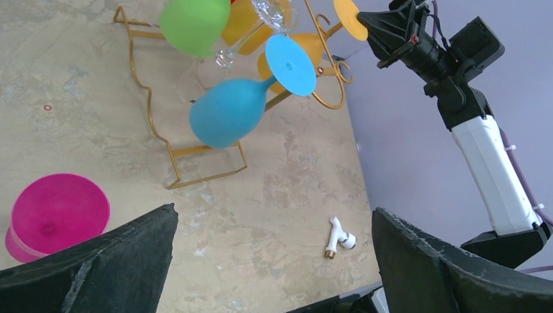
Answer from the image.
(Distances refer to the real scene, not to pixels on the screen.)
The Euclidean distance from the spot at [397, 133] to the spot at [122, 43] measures 76 centimetres.
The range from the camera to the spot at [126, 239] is 10 centimetres.
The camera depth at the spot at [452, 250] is 9 centimetres.
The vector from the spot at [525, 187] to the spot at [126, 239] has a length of 55 centimetres.
